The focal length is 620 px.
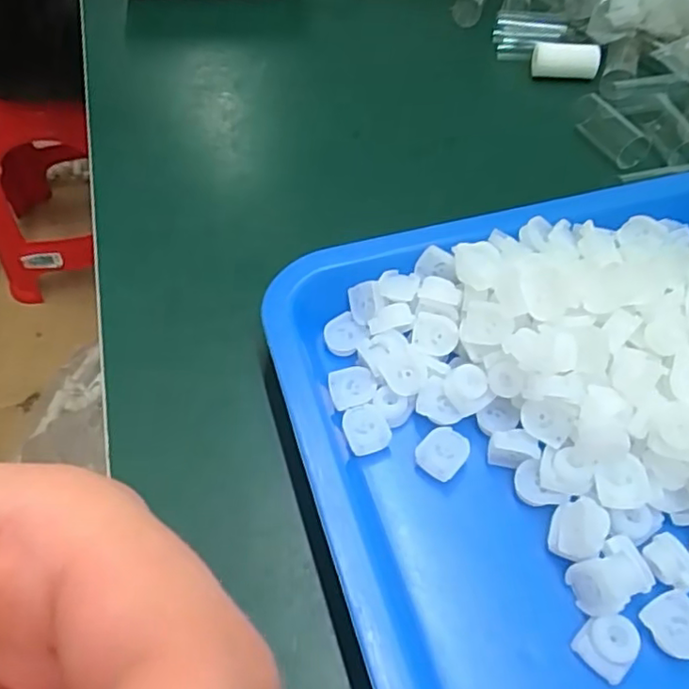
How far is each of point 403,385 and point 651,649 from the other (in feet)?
0.392

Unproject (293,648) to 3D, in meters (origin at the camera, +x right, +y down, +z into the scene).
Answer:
(-0.017, 0.098, 0.201)

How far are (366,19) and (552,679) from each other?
0.463m

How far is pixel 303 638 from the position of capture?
20.3cm

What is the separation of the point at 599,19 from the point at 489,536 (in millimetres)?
380

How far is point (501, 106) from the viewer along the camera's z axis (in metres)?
0.481

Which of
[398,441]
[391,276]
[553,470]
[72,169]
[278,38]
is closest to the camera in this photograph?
[553,470]

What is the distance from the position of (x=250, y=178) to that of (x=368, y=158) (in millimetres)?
107

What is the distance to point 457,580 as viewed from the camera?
0.697 ft

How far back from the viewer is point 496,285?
243 mm

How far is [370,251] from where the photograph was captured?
0.911 ft

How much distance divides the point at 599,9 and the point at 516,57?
6.0cm

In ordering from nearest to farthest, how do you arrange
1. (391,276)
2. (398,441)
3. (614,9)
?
(398,441) < (391,276) < (614,9)

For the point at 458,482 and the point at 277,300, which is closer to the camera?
the point at 458,482

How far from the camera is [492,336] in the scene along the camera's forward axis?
240 millimetres

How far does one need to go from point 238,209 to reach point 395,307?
374 mm

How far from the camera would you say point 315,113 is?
502 mm

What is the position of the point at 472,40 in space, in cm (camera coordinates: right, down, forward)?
(9.7, -23.1, 47.3)

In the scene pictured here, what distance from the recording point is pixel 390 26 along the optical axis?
0.485 m

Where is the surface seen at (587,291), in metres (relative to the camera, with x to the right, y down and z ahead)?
(0.092, -0.020, 0.236)

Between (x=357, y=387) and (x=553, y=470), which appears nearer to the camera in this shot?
(x=553, y=470)

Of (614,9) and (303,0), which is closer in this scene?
(614,9)

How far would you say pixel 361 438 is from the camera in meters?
0.239
